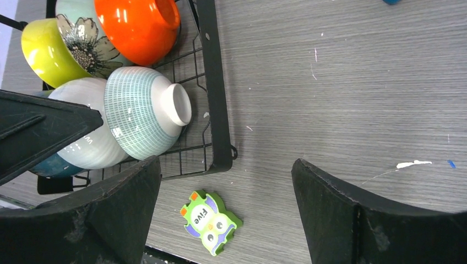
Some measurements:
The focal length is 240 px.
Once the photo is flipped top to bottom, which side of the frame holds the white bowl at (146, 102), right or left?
left
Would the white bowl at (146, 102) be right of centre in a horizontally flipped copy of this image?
yes
